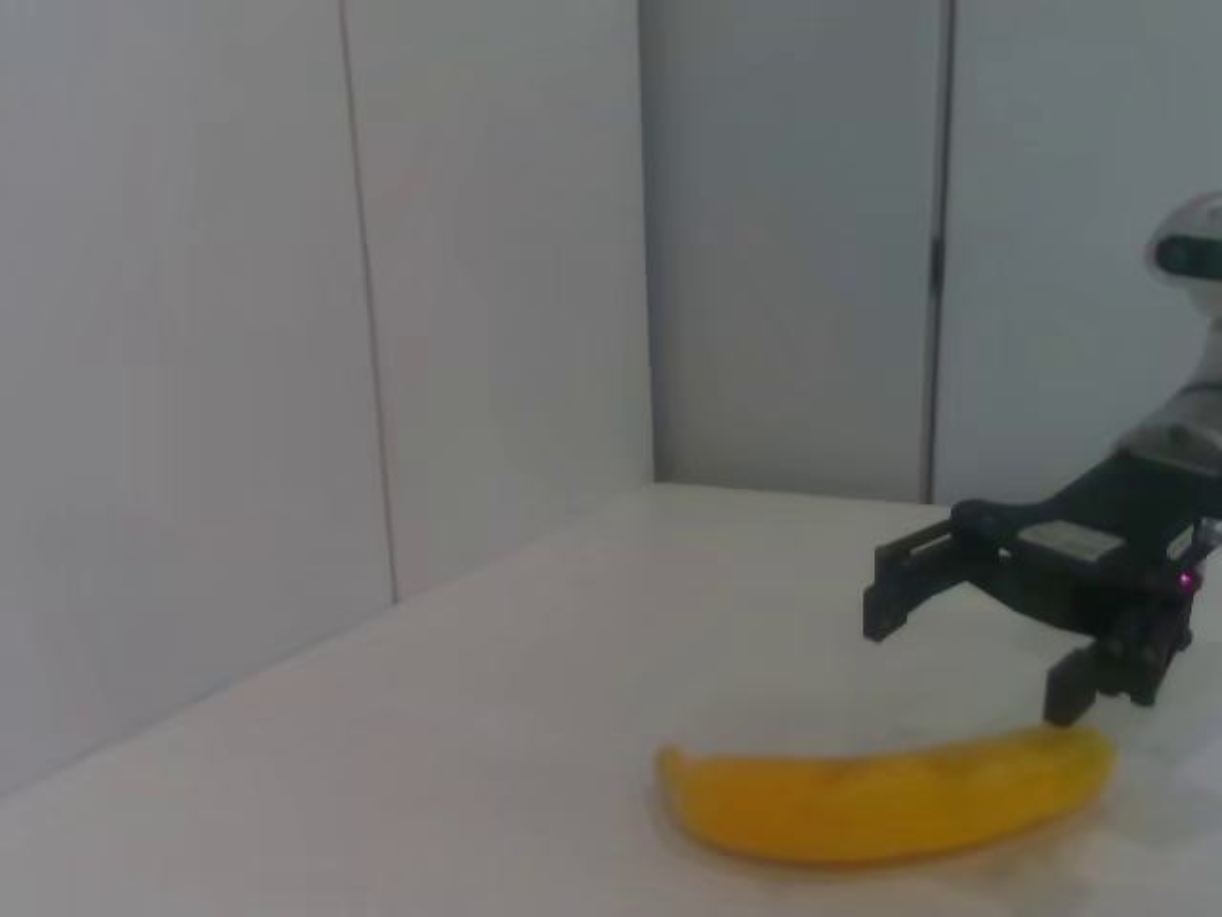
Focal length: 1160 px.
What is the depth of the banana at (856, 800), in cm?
46.1
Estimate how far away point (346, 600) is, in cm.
71.3
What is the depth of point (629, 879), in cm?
43.4
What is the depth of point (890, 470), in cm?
98.2
